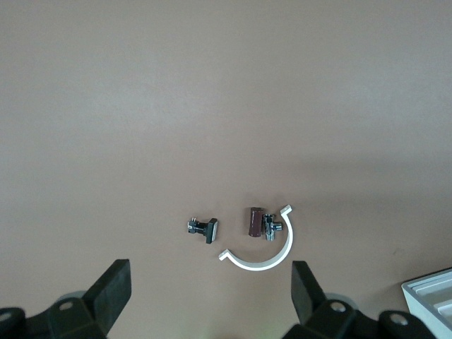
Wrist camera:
[INFO] the small dark brown cylinder offset left or right of the fingertips (centimeters): 7.1 right
[INFO] lens-to-small dark brown cylinder distance (centimeters): 59.7
